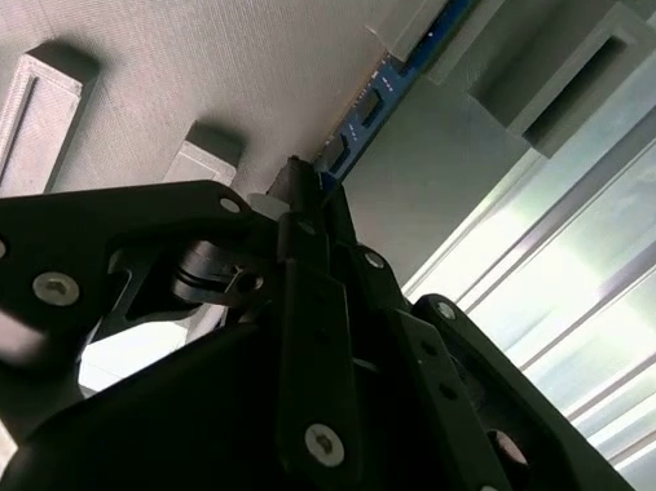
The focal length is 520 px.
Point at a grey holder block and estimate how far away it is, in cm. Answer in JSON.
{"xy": [593, 41], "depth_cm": 11.5}
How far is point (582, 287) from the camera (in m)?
0.186
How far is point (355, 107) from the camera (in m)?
0.146
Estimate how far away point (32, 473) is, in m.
0.053
